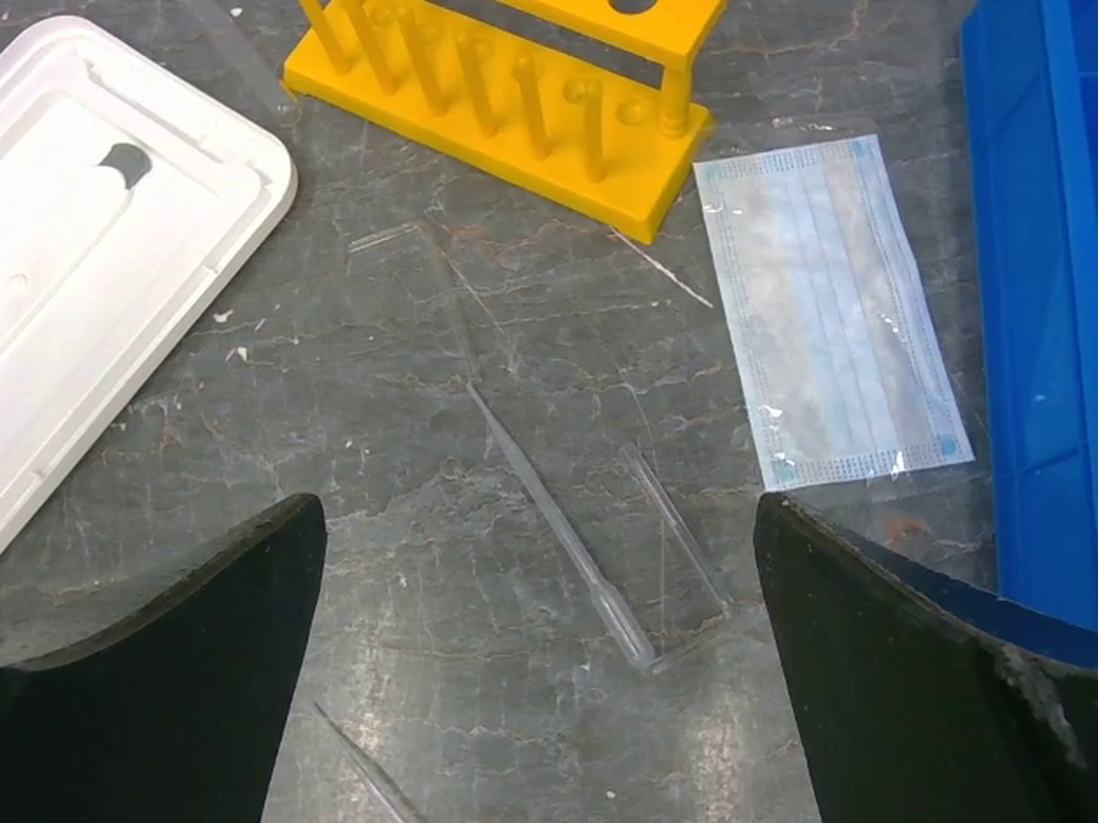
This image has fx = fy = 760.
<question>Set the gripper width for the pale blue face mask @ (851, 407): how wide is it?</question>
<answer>approx. 0.092 m</answer>
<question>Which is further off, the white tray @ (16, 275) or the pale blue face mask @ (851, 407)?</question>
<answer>the white tray</answer>
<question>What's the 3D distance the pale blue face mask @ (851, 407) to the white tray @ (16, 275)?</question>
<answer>approx. 0.449 m</answer>
